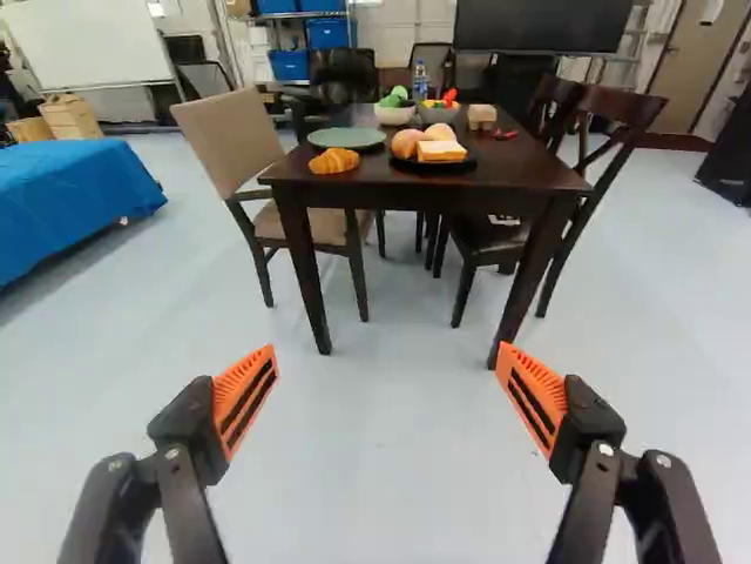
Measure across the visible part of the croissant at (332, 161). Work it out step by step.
Actual size ≈ 12.7 cm
Edges: (309, 161), (359, 161)
Size in the image = 359 − 309 = 50 px
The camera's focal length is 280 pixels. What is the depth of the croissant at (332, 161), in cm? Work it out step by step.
Depth = focal length × actual size / size in the image = 280 × 12.7 / 50 = 71.1 cm
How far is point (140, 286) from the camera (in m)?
1.529
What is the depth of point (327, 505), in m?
0.785
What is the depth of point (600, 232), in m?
1.872
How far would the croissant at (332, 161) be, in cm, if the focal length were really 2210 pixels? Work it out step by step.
Depth = focal length × actual size / size in the image = 2210 × 12.7 / 50 = 561.3 cm
